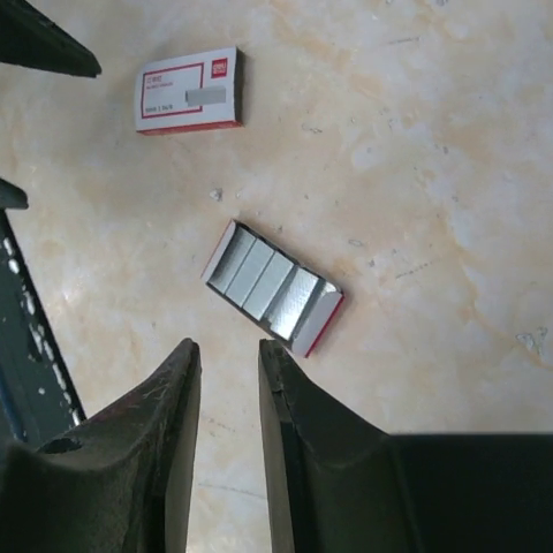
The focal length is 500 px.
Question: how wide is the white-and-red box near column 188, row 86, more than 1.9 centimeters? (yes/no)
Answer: Yes

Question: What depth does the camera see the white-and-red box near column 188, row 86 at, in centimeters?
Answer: About 27.4 centimeters

